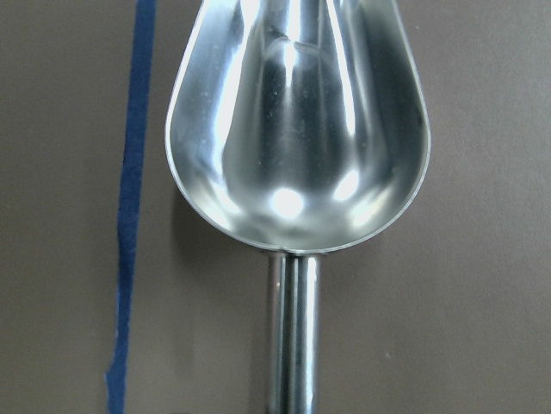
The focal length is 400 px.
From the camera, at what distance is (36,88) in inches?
7.55

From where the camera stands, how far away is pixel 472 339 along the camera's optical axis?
18.5 centimetres

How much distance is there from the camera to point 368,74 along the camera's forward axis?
0.589ft

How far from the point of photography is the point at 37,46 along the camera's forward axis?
194 mm

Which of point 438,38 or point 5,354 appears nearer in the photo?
point 5,354

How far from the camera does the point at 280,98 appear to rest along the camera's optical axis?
179 mm

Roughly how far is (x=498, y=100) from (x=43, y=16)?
0.229 m

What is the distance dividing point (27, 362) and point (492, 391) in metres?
0.213

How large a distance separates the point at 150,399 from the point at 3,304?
0.262 feet

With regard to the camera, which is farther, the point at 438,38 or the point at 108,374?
the point at 438,38

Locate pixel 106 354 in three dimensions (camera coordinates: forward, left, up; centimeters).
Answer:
(18.0, 7.7, -6.7)

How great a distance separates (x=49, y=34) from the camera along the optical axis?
19.5cm

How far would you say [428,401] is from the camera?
182 mm

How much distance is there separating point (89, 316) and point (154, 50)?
130 millimetres

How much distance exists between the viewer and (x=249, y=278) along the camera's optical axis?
185 mm

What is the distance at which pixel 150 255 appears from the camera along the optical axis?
0.185 m

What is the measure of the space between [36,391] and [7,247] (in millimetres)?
66

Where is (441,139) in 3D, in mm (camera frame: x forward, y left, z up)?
(195, -81, 32)

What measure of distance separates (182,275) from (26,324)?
74 millimetres

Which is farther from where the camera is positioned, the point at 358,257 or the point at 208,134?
the point at 358,257

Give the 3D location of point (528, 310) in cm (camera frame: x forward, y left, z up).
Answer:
(18.7, -11.9, -5.0)
